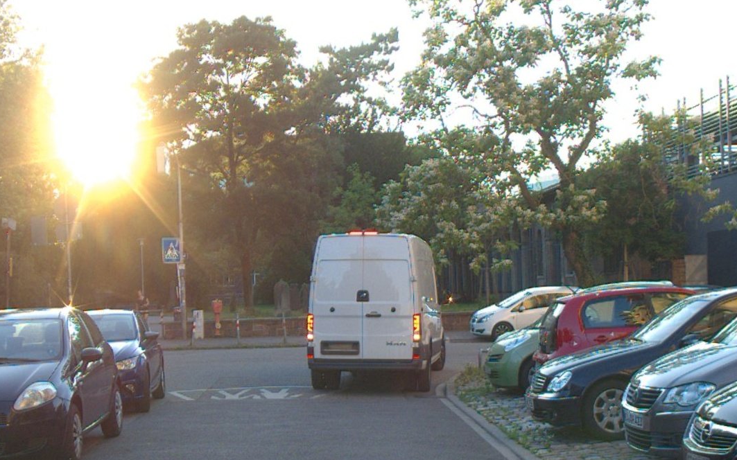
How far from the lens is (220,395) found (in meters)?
18.7

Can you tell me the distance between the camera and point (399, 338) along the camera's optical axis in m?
18.0

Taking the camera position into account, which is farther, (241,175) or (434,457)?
(241,175)

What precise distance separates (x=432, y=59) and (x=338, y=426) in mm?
24753

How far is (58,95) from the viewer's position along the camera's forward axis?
149 ft

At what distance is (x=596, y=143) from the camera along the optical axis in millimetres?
41244

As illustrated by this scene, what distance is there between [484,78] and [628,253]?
60.0 ft

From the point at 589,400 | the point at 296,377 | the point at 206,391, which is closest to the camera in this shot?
the point at 589,400

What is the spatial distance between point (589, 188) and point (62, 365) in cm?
3089

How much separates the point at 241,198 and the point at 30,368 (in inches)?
1701

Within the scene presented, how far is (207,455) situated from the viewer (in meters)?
11.1

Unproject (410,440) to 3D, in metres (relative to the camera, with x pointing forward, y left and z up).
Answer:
(12.48, -0.47, -2.26)

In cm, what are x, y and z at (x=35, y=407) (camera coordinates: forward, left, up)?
(1011, 304, -154)

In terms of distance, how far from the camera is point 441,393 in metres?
19.2

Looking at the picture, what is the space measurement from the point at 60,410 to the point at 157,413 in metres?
5.78

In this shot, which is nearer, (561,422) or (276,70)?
(561,422)

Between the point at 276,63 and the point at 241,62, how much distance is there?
1752 mm

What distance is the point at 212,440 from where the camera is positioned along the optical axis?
1252cm

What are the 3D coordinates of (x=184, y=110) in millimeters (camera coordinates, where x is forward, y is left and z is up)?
(53978, 8859, 5456)

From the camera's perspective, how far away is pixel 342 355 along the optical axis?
1819 centimetres

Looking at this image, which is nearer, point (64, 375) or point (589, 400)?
point (64, 375)

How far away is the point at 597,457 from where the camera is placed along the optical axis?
11.0 m

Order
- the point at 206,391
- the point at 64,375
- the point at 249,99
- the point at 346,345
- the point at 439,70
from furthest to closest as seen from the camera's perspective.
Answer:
the point at 249,99
the point at 439,70
the point at 206,391
the point at 346,345
the point at 64,375
